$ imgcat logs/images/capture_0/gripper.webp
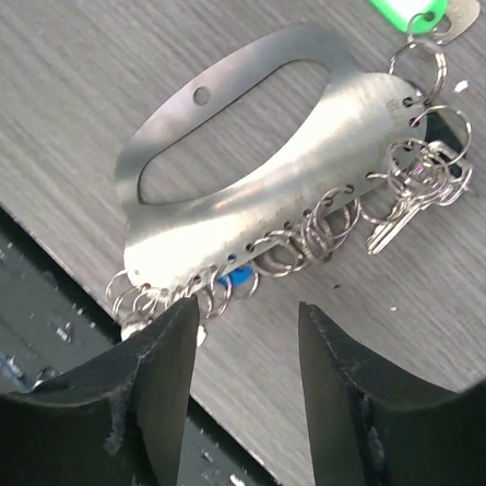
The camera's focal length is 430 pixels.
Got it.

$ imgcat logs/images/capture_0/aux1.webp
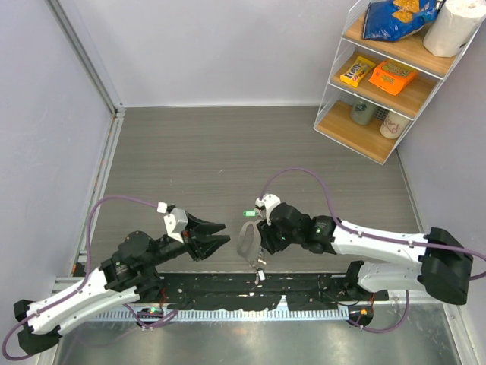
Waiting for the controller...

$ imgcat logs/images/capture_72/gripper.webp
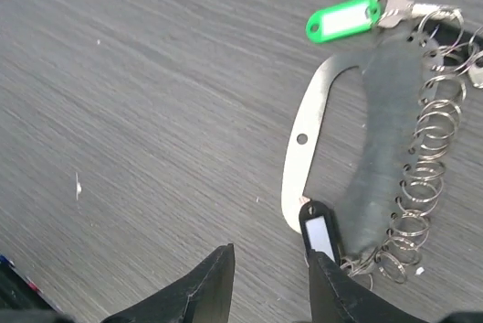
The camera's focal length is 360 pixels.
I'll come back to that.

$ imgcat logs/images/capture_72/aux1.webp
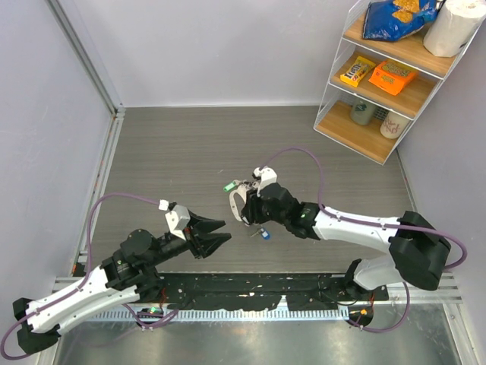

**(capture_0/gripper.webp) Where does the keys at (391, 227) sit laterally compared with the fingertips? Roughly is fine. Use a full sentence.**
Taken left-right from the claw, the keys at (391, 227) are located 6 cm to the right.

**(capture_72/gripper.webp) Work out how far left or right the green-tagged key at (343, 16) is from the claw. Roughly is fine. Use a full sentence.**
The lateral offset of the green-tagged key at (343, 16) from the gripper fingertips is 5 cm to the right.

